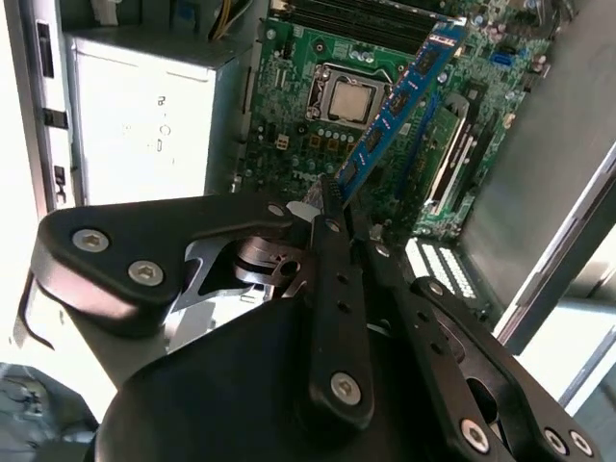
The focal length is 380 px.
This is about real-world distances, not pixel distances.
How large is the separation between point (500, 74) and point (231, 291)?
336mm

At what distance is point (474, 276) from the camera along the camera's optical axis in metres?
0.38

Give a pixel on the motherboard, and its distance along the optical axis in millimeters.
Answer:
[298,125], 365 millimeters

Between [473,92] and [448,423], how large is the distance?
1.127 ft

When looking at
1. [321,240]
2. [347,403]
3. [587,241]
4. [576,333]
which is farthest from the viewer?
[576,333]

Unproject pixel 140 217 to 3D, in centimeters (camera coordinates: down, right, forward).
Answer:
(-0.3, -3.8, 8.8)

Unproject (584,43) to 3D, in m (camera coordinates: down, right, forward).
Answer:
(-0.142, 0.213, 0.290)

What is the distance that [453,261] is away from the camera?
15.71 inches

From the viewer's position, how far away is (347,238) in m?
0.12

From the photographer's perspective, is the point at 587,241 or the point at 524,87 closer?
the point at 587,241

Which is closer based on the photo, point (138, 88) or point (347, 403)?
point (347, 403)

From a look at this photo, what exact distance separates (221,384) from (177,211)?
47mm

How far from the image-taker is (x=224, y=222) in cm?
10.0

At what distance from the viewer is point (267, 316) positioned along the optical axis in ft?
0.28

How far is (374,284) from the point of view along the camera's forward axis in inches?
4.32

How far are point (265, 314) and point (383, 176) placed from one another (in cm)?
32.7

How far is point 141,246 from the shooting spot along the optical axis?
0.08 metres

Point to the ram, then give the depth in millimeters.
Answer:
[399,101], 155 millimeters

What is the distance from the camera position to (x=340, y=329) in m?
0.08
